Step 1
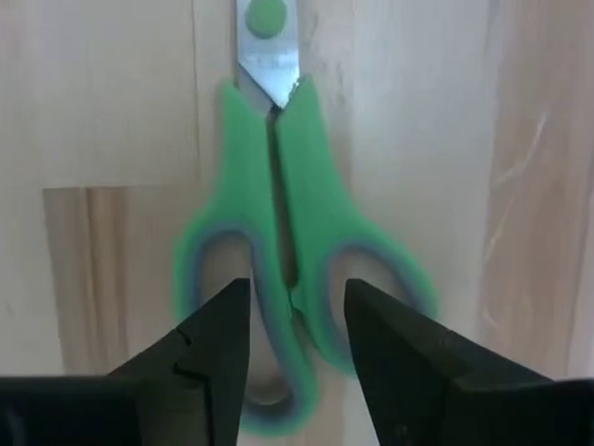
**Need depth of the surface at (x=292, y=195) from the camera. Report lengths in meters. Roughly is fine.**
0.12 metres.

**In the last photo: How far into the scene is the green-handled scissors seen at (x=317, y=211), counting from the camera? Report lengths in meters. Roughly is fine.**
0.12 metres.

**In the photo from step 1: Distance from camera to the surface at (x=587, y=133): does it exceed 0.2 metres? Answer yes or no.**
No.

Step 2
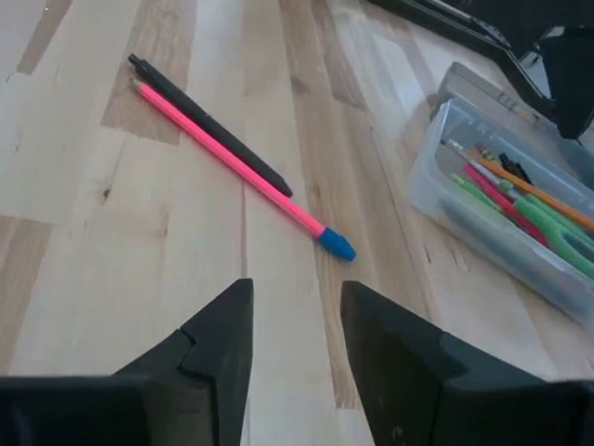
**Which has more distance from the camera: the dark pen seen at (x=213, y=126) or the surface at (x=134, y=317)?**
The dark pen seen at (x=213, y=126).

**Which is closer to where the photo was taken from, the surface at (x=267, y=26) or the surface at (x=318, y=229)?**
The surface at (x=318, y=229).

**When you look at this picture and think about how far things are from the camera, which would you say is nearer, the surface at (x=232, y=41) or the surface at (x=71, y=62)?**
The surface at (x=71, y=62).

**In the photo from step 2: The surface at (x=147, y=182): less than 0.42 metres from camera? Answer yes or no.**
Yes.

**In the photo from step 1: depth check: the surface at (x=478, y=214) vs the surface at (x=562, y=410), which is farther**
The surface at (x=478, y=214).

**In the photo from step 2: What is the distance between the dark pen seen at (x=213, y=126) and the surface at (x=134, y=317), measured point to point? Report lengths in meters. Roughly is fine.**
0.14 metres.

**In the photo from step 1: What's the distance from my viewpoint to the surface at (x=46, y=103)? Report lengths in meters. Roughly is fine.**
0.10 metres.

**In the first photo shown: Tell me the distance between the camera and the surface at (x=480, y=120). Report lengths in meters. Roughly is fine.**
0.13 metres.

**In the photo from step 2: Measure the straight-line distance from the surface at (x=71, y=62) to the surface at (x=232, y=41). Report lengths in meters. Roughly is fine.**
0.15 metres.

